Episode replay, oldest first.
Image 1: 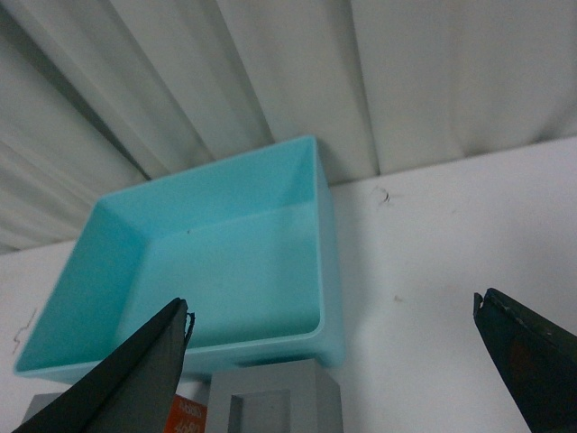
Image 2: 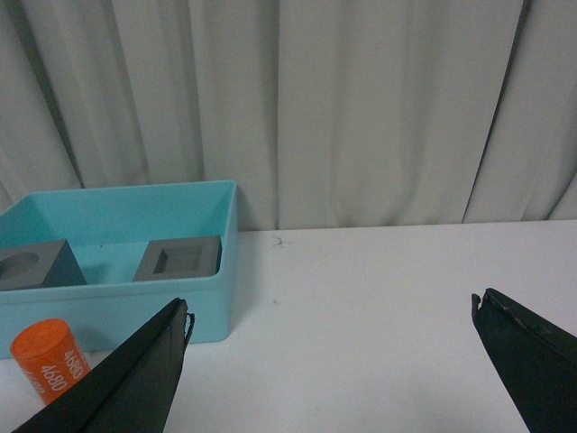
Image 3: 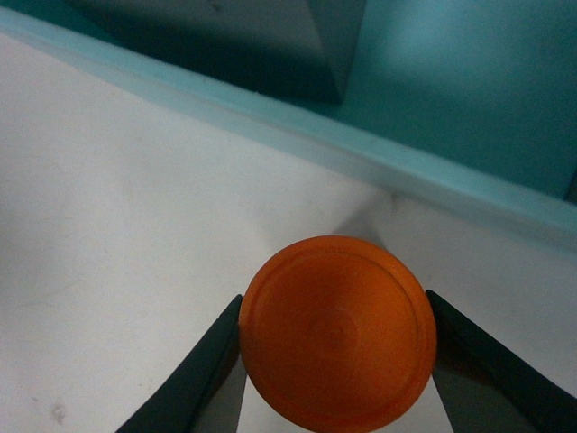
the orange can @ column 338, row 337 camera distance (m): 0.09
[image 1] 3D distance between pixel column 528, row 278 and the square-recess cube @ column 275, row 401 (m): 0.28
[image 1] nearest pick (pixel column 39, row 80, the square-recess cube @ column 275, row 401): square-recess cube @ column 275, row 401
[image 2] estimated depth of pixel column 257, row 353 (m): 0.40
